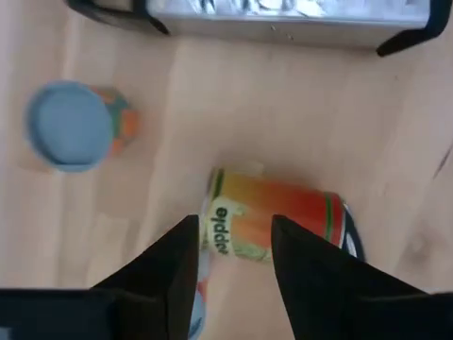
Suppose you drive the end effector forward by 0.19 m. Would you still come up short of the can seen at x=247, y=198? True or false? false
Would you say the can seen at x=247, y=198 is left or right of the gripper? right
